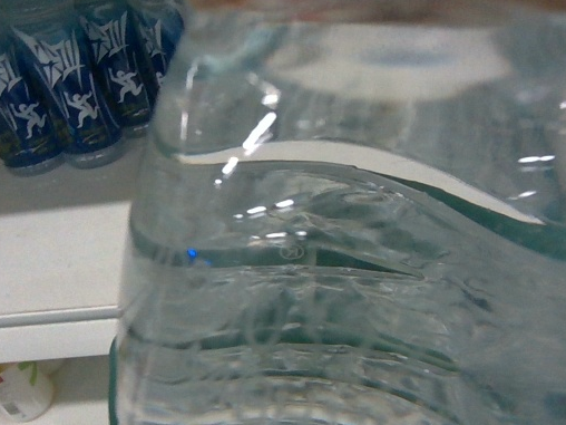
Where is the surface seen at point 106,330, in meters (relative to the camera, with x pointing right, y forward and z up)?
(-0.125, 0.312, -0.084)

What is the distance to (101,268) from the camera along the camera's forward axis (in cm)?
34.6

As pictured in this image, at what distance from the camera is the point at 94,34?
462 millimetres

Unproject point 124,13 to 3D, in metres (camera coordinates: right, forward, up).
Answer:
(-0.164, 0.462, 0.205)

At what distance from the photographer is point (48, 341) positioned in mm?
317

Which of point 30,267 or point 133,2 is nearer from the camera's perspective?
point 30,267

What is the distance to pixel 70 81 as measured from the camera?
438 mm

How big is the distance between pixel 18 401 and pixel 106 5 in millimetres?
477

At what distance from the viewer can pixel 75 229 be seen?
1.304ft

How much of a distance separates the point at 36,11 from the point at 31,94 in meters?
0.096

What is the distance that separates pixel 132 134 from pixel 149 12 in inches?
5.53

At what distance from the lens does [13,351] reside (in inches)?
12.62

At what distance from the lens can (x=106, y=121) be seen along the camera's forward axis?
0.477 metres

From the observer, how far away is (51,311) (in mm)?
314

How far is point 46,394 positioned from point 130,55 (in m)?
0.444
